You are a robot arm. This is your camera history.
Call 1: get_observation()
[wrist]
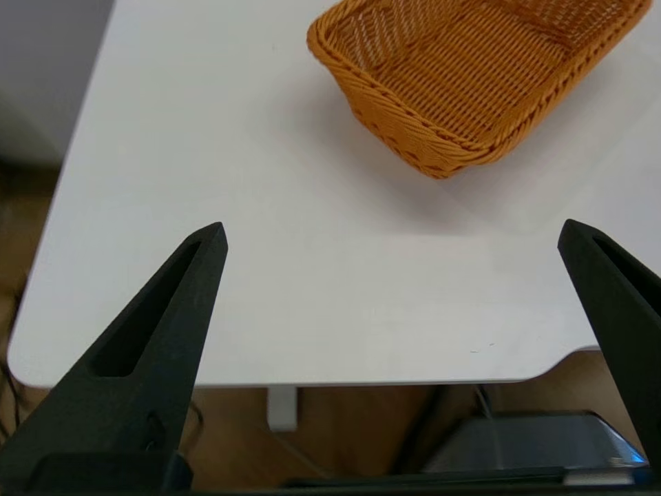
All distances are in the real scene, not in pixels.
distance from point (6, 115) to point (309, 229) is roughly 846 mm
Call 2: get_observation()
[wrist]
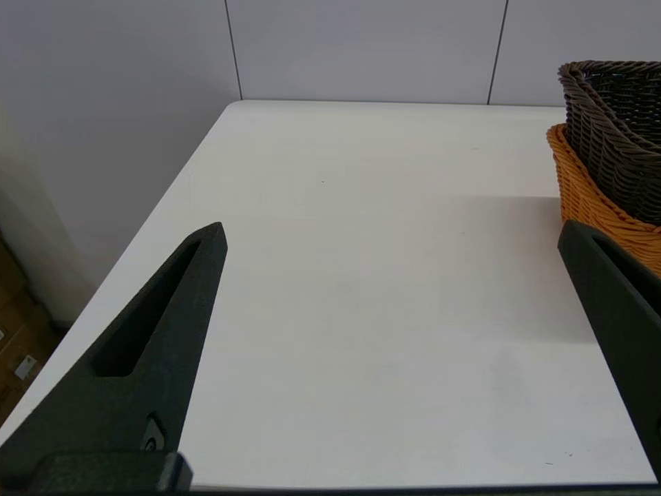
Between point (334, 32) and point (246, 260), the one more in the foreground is point (246, 260).
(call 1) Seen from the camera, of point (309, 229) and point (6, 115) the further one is point (6, 115).
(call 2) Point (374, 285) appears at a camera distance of 395 mm.
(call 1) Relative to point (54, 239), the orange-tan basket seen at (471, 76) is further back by 64 mm.
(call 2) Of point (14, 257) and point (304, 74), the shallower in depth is point (304, 74).
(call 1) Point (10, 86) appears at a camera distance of 843 mm.
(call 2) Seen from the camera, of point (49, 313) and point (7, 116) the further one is point (49, 313).
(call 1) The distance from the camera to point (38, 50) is 764 mm.
